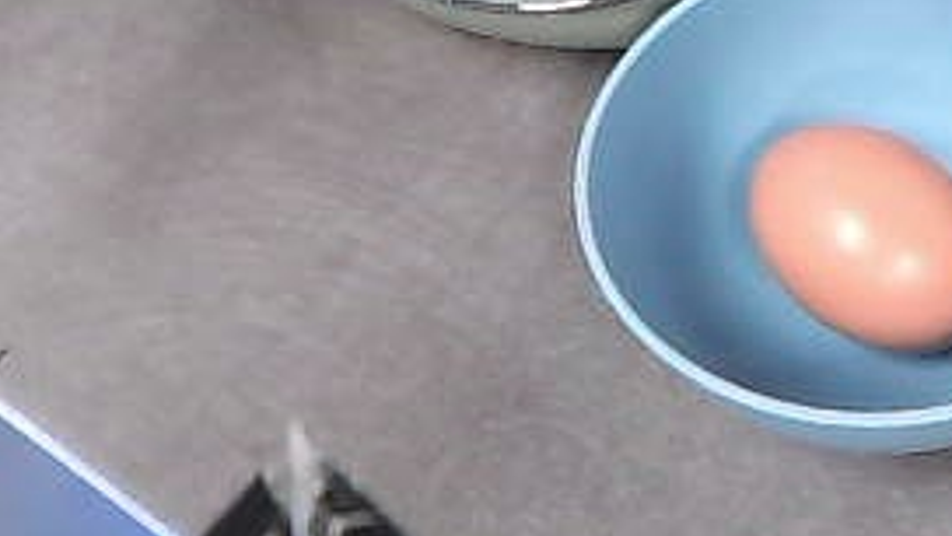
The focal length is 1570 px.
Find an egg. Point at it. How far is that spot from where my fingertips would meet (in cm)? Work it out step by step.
Where the fingertips would meet: at (303, 510), depth ~ 13.4 cm
Egg: at (873, 236), depth ~ 33.4 cm
Forward = object depth - fingertip depth = 33.4 - 13.4 = 20.0 cm
Right of the fingertips ~ 12.0 cm
Down from the fingertips ~ -1.9 cm
Distance = sqrt(forward**2 + right**2 + down**2) = sqrt(20.0**2 + 12.0**2 + (-1.9)**2) = 23.4 cm
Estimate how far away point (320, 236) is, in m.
0.434
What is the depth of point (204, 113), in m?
0.472
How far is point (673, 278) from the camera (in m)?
0.361
